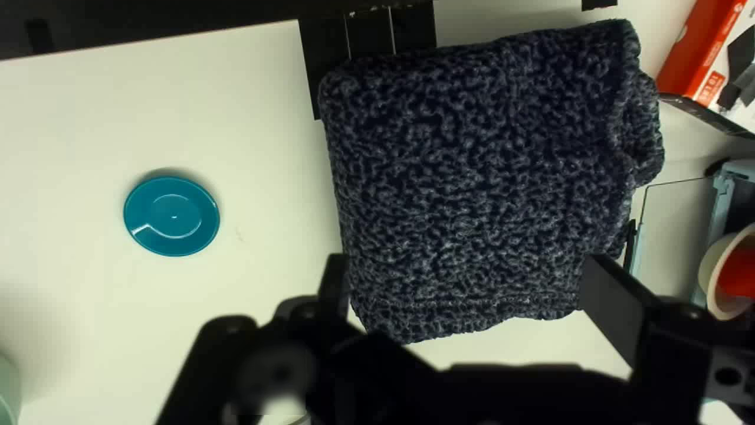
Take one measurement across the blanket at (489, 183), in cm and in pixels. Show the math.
Physical span ≈ 36.9 cm
Edge pixels: (337, 209), (665, 154)
Span in the image = √((665 - 337)² + (209 - 154)²) = 333 px
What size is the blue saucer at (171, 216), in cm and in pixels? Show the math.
Physical span ≈ 9.7 cm
Edge pixels: (161, 255), (181, 176)
Span in the image = √((181 - 161)² + (255 - 176)²) = 81 px
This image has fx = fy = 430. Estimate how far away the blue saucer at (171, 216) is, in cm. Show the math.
Distance = focal length × physical span / span in the image = 430 × 9.7 / 81 = 51.5 cm
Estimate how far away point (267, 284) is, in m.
0.553
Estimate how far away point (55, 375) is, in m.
0.524
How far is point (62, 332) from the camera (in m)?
0.511
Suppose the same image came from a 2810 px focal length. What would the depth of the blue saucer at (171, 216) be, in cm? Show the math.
Distance = focal length × physical span / span in the image = 2810 × 9.7 / 81 = 336.5 cm
